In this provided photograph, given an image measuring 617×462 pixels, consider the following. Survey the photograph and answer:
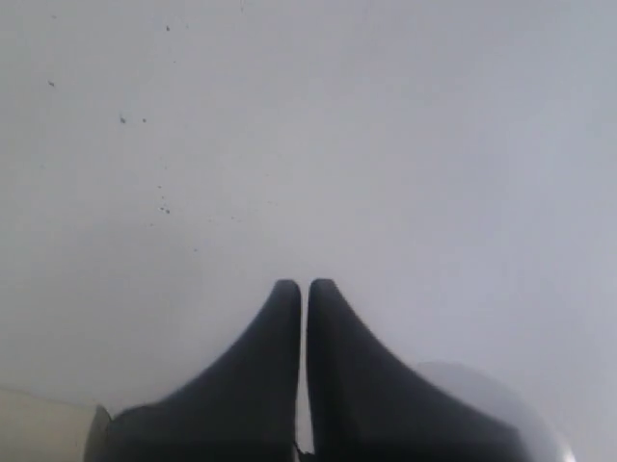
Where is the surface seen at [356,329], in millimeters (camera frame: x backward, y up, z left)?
(-90, -23, -9)

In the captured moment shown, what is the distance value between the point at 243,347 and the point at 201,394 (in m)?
0.016

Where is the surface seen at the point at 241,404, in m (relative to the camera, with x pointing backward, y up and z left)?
(-0.062, -0.025, 0.008)

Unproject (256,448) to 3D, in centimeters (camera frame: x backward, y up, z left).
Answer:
(-4.9, -2.4, 0.5)

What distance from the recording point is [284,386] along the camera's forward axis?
0.232 ft

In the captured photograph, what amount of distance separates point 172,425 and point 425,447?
1.12 inches

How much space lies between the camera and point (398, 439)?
0.052m

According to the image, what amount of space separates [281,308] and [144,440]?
49 mm

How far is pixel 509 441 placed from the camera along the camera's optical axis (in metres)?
0.053

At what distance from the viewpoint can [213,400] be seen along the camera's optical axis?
0.207 feet

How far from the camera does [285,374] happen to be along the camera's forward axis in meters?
0.075

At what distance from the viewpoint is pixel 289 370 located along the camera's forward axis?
0.256ft

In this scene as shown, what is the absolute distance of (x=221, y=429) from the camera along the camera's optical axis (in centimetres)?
5.4

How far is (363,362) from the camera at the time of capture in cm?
7.7

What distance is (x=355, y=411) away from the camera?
0.198 ft
